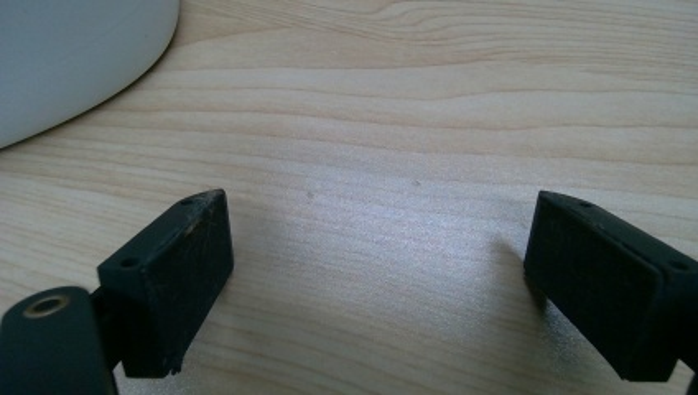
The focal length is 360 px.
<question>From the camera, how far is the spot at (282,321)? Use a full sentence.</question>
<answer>The estimated depth of the spot at (282,321) from the camera is 3.7 inches.</answer>
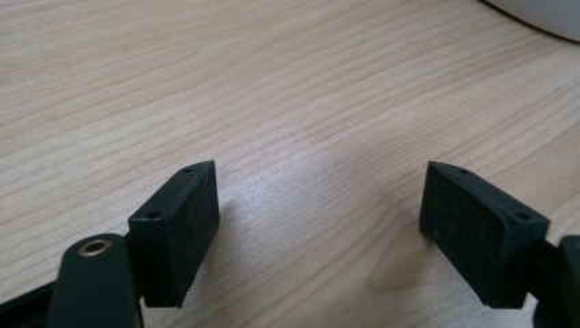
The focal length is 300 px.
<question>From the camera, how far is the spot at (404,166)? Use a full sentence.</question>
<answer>The estimated depth of the spot at (404,166) from the camera is 4.6 inches.</answer>
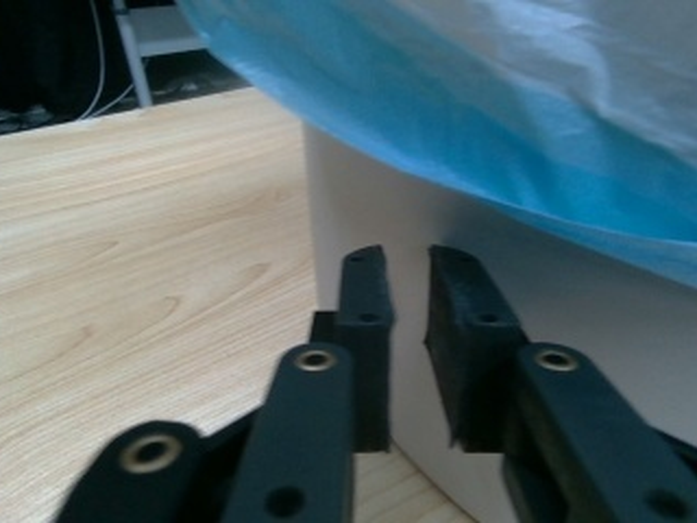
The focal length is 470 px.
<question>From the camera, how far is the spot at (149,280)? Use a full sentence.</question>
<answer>The estimated depth of the spot at (149,280) from the camera is 10.0 inches.</answer>
